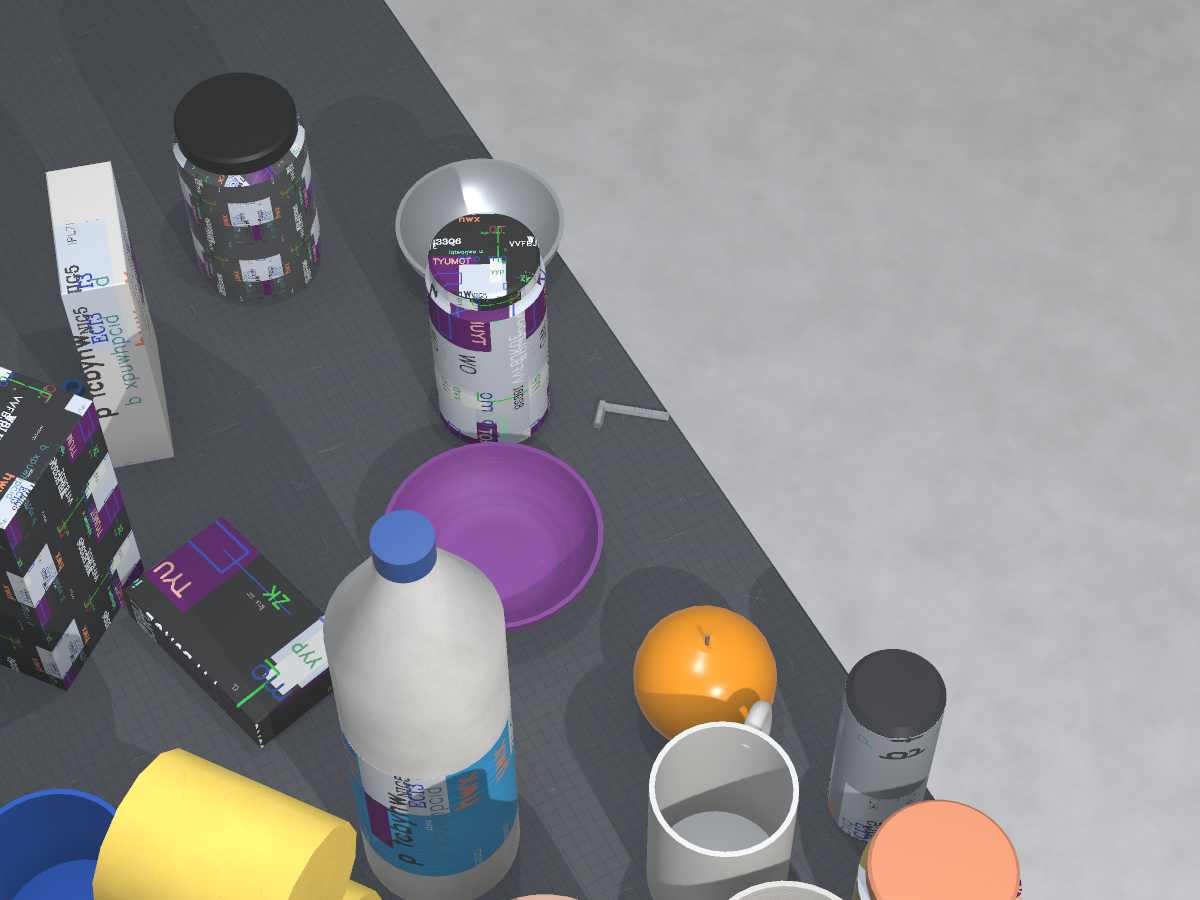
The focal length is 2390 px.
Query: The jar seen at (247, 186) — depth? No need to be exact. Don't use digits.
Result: One hundred forty-seven centimetres
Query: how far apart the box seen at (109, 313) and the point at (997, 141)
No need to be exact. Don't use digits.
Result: One hundred forty-eight centimetres
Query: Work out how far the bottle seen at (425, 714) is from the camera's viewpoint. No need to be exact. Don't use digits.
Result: One hundred fourteen centimetres
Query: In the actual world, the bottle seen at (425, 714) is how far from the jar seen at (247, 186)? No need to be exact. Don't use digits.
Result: Forty-five centimetres
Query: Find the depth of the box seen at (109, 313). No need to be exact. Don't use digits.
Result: One hundred thirty-seven centimetres
